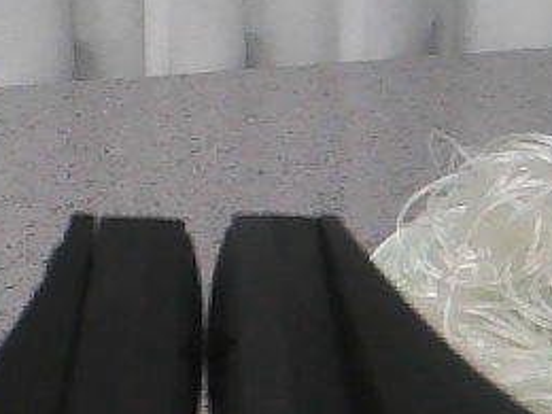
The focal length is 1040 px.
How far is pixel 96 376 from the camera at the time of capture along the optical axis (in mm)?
87

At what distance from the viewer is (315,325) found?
99 millimetres

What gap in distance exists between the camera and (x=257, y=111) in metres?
0.67

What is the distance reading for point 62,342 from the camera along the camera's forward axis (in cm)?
9.0

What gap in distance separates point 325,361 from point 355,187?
487 mm

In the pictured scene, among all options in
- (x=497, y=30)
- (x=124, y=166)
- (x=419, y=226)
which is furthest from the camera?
(x=497, y=30)

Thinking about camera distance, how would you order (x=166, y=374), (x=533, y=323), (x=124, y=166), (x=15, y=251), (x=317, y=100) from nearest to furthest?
(x=166, y=374) → (x=533, y=323) → (x=15, y=251) → (x=124, y=166) → (x=317, y=100)

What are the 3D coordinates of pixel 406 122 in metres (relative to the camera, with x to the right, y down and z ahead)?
(0.082, -0.053, 0.658)

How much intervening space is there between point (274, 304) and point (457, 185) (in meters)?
0.33

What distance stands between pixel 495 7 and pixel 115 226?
68.2 cm

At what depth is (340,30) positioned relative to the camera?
74.2 centimetres

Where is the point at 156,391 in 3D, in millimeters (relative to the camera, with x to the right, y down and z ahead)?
(-10, 15, 86)

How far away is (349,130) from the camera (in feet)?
2.12

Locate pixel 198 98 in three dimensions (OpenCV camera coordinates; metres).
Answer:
(-0.052, -0.072, 0.696)

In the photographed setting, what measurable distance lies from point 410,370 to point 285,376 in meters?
0.01

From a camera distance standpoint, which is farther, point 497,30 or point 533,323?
point 497,30

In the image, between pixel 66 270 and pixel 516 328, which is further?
pixel 516 328

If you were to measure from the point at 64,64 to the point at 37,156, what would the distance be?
0.14 m

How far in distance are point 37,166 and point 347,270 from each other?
52.5 cm

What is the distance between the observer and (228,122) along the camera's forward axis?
66.0 cm

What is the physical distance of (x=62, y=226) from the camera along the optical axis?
54.4 centimetres

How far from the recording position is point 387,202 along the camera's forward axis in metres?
0.56

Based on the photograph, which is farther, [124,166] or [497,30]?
[497,30]
